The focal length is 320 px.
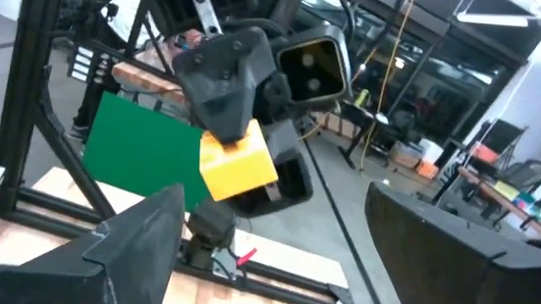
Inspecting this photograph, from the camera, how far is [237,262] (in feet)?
2.156

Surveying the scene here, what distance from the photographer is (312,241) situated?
2554mm

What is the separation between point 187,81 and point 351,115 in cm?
491.7

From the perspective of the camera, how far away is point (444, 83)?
4773 millimetres

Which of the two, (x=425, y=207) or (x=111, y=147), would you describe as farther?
(x=111, y=147)

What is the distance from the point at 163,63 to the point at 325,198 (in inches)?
91.66

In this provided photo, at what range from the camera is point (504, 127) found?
366.0 centimetres

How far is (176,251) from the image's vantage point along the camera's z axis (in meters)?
0.096

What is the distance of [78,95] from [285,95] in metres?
3.077

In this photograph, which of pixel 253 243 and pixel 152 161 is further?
pixel 152 161

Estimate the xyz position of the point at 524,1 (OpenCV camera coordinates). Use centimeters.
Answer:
(284.8, -169.3, 369.3)

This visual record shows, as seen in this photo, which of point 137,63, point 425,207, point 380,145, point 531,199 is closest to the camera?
point 425,207

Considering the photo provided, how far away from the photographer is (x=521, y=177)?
348.1 cm

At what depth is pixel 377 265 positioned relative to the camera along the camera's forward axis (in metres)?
2.687

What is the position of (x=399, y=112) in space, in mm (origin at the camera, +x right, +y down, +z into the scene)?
(1921, -600, 4888)

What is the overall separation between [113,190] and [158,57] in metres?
1.213

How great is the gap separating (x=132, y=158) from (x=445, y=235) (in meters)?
1.709

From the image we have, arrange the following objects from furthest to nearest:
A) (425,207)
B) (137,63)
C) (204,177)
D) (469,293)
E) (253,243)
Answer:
(137,63)
(253,243)
(204,177)
(425,207)
(469,293)

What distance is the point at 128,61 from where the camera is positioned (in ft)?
5.075

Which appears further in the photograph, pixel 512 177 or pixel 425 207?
pixel 512 177

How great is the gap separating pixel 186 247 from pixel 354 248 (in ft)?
7.760

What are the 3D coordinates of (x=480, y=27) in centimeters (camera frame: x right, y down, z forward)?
(290.0, -172.1, 451.8)

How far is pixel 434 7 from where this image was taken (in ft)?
14.448
